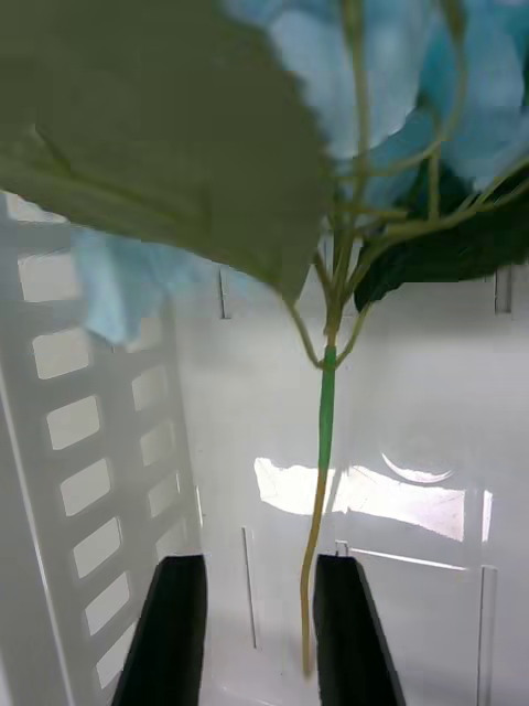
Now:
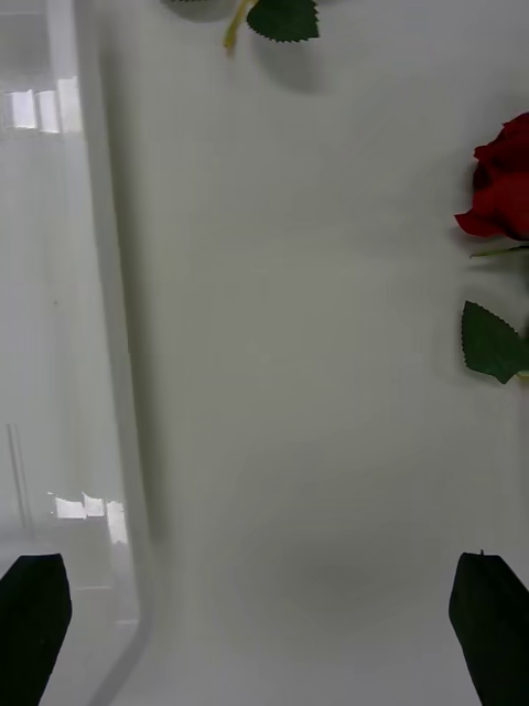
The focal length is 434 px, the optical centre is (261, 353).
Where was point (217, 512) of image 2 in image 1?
out of view
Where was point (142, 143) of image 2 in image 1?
out of view
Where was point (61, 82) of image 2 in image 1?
out of view
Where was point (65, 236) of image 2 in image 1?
out of view
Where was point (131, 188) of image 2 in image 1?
out of view
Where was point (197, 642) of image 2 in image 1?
out of view
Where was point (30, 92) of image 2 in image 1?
out of view
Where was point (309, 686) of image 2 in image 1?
out of view
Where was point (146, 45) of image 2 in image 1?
out of view
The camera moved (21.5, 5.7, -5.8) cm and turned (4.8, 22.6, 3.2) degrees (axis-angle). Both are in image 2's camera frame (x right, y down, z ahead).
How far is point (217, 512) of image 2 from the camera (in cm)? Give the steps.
Match in image 1: out of view, so can't triangulate
Depth: about 27.0 cm
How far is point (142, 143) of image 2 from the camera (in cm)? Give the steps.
Match in image 1: out of view, so can't triangulate
Depth: about 23.5 cm
